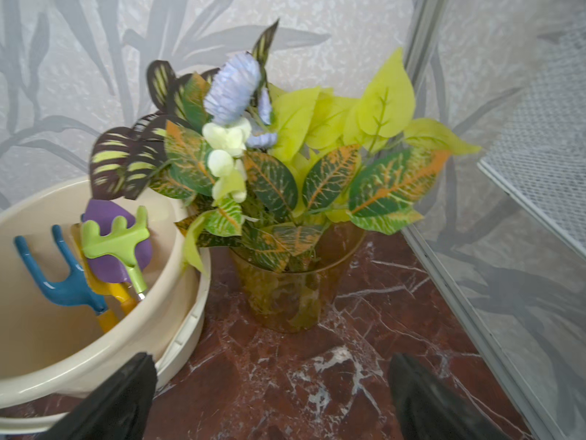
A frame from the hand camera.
Operator: How far apart are the jaw tips and the plant pot at (289, 298) (cm)? Number only.
Robot: 17.8
Operator: In a straight line, how far is the bucket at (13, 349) from the fingertips (cm)? Number only.
Robot: 28.4
